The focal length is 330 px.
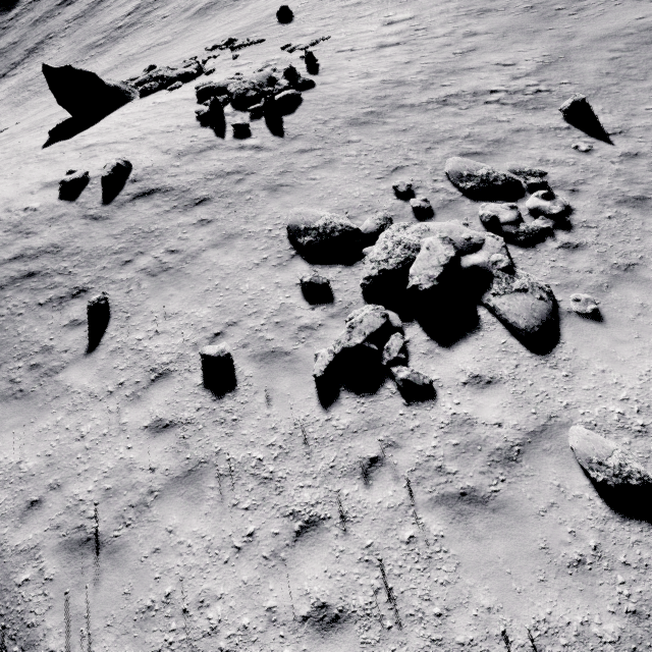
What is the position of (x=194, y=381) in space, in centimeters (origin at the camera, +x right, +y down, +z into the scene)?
(-265, 112, 655)

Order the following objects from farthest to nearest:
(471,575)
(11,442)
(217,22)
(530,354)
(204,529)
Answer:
(217,22), (11,442), (530,354), (204,529), (471,575)

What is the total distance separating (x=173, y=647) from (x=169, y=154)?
1358 cm

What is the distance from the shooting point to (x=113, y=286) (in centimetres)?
854

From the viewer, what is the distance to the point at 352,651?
4.11 m

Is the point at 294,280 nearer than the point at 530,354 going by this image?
No

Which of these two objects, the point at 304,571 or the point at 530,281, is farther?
the point at 530,281

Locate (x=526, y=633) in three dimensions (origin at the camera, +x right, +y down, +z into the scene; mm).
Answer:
(2478, 3802, 4035)

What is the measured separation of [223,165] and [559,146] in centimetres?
1038

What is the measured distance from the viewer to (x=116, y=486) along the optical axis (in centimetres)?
565

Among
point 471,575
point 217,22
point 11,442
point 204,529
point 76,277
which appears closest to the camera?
point 471,575

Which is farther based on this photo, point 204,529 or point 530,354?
point 530,354

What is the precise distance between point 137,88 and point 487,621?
26032mm

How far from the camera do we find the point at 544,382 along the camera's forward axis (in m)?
5.72

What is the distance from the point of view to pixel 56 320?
8250 millimetres

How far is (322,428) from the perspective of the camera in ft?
18.7

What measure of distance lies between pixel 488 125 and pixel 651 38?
7.59 meters

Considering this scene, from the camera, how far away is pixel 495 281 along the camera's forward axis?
685cm

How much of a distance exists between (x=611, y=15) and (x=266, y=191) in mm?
15803

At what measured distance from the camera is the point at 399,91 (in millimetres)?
12516

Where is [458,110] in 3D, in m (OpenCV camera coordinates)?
(4.58, -7.41, 11.22)

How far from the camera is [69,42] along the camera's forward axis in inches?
1949

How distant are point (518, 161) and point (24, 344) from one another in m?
13.9
